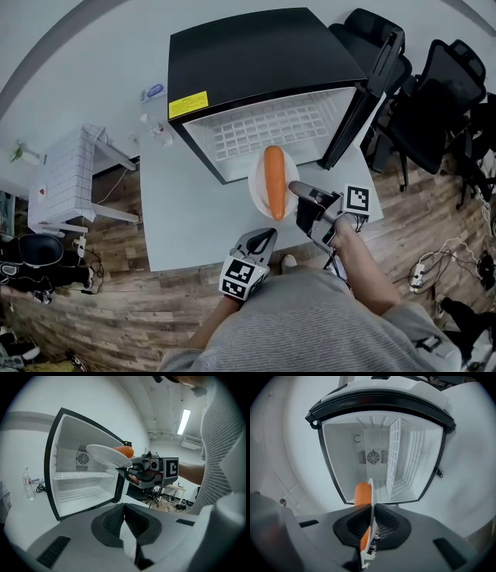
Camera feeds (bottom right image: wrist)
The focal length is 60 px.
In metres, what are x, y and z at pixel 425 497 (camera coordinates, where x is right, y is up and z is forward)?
(0.311, -0.139, 0.282)

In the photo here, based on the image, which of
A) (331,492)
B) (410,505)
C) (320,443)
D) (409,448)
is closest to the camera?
(320,443)

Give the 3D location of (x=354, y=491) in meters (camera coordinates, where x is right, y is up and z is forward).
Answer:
(-0.124, -0.114, 0.384)

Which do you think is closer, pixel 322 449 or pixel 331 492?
pixel 322 449

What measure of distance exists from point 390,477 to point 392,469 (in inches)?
2.04

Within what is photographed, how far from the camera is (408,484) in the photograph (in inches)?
15.10

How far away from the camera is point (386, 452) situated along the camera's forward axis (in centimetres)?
37.5

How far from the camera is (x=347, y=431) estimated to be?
10.51 inches

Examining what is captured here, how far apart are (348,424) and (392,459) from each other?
0.22 m

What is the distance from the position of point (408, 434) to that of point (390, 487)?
0.34 metres

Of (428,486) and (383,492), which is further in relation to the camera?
(383,492)

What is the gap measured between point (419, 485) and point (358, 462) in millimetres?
400

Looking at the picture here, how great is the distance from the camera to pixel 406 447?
1.147 ft

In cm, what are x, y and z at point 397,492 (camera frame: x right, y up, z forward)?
(15.2, -11.1, 35.5)

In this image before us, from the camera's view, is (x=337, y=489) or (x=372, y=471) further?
(x=372, y=471)

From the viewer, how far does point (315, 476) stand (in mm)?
909

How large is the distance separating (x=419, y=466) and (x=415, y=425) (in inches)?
7.81

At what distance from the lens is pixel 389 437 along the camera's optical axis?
26.4 centimetres

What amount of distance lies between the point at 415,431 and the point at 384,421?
0.21m

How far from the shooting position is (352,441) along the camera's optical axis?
0.34m

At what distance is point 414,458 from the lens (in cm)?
31.5

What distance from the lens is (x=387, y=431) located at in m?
0.31

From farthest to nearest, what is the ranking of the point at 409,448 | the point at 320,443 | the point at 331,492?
1. the point at 331,492
2. the point at 409,448
3. the point at 320,443
